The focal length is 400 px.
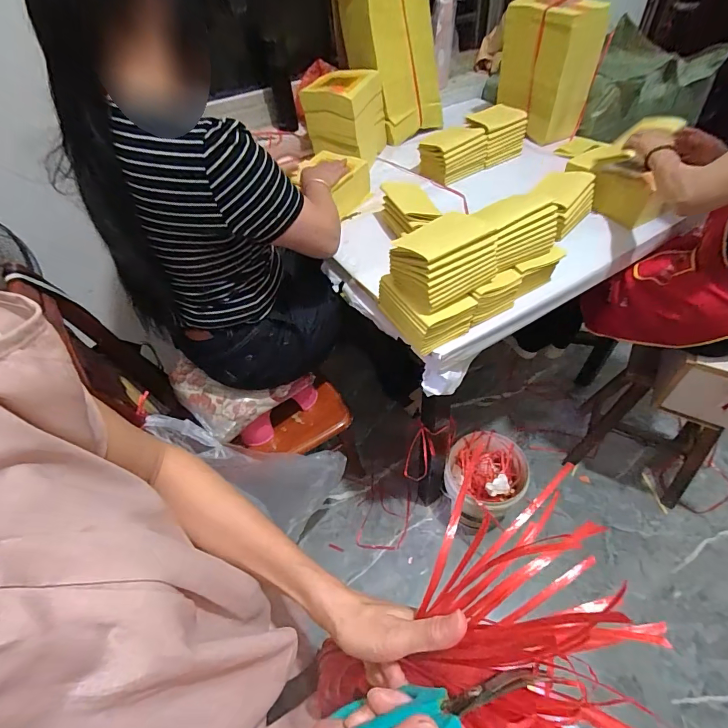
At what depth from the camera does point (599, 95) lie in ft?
3.65

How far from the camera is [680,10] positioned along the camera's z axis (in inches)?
58.50

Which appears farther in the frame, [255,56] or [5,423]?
[255,56]

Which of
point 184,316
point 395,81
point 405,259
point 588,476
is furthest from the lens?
point 588,476

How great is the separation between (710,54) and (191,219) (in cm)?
163.7

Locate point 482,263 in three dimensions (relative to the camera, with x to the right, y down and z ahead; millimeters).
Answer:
(215, -177, 709)

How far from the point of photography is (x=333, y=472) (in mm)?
1106

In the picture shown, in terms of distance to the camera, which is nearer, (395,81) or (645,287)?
(645,287)

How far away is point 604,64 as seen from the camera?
1259 mm

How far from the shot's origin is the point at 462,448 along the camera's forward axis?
1.26 m

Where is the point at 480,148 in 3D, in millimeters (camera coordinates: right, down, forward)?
(323, -584, 1106)

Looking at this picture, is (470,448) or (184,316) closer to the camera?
(184,316)

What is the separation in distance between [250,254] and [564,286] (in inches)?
25.01

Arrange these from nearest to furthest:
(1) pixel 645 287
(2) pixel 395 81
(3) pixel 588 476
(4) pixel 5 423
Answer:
(4) pixel 5 423 → (1) pixel 645 287 → (2) pixel 395 81 → (3) pixel 588 476

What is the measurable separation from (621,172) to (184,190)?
0.91 m

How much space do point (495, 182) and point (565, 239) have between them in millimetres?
375

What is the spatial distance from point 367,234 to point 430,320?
16.77 inches

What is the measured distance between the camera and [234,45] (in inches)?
46.76

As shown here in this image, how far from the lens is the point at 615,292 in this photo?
0.97 meters

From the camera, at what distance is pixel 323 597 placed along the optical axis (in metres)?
0.31

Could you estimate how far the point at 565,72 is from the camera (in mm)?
1062

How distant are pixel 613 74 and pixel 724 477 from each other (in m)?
1.42

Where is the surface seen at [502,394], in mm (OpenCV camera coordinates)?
(570, 132, 1586)
